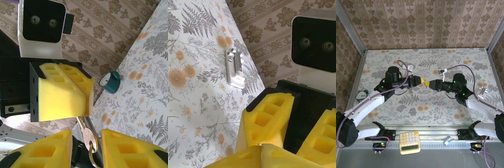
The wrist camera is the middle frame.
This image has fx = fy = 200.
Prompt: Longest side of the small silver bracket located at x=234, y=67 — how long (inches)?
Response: 4.4 inches

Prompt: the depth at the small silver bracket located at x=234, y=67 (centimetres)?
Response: 57.0 centimetres

